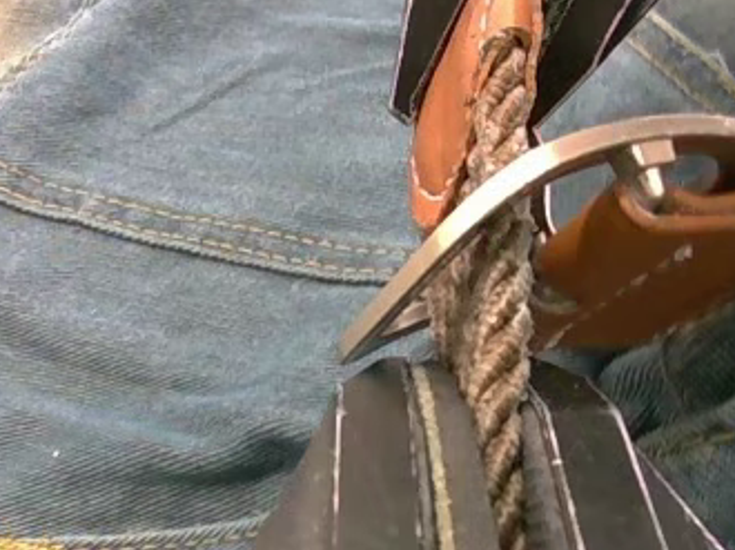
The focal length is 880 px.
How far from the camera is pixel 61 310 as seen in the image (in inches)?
7.62

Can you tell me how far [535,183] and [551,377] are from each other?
0.68 inches

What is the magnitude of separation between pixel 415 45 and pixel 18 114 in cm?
16.1

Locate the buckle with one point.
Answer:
(577,174)

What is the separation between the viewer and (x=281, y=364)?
0.575 ft

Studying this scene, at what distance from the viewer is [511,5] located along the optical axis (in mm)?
88

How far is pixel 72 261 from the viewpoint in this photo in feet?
0.671

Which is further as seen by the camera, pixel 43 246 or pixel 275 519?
pixel 43 246

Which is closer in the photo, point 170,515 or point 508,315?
point 508,315

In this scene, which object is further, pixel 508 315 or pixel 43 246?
pixel 43 246

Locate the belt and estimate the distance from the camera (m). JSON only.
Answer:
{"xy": [486, 341], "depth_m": 0.074}

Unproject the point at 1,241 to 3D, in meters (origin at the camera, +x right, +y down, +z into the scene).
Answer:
(-0.086, -0.007, 0.210)

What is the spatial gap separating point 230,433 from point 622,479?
0.109 metres

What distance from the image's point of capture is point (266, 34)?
0.841ft

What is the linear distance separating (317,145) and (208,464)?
93 mm

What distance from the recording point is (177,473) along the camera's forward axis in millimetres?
159

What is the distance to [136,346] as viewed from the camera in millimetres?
184

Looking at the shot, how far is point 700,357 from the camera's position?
11.1 cm

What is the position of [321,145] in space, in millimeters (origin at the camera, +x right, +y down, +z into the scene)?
(-11, -32, 223)
